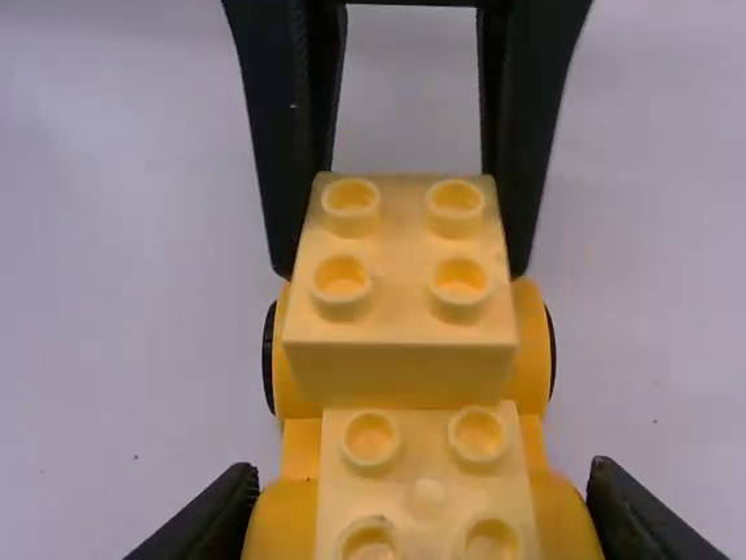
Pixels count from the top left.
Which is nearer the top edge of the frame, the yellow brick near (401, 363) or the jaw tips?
the yellow brick near (401, 363)
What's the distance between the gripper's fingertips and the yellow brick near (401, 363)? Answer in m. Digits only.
0.033
